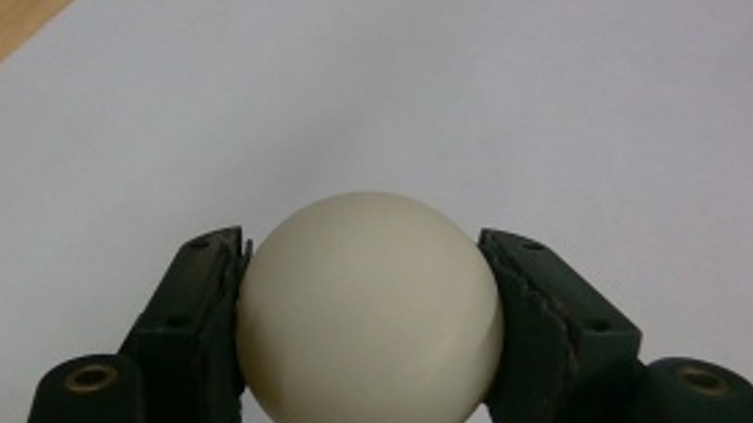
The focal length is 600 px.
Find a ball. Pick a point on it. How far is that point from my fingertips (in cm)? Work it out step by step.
Where the fingertips would meet: at (355, 297), depth ≈ 11.4 cm
Ball: at (366, 306), depth ≈ 8.3 cm
Forward = object depth - fingertip depth = 8.3 - 11.4 = -3.1 cm
Right of the fingertips ≈ -0.1 cm
Down from the fingertips ≈ -0.1 cm
Distance = √(forward² + right² + down²) = √((-3.1)² + (-0.1)² + (-0.1)²) = 3.1 cm
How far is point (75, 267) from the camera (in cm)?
26.5
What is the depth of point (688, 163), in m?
0.27
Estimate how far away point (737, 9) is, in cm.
29.3
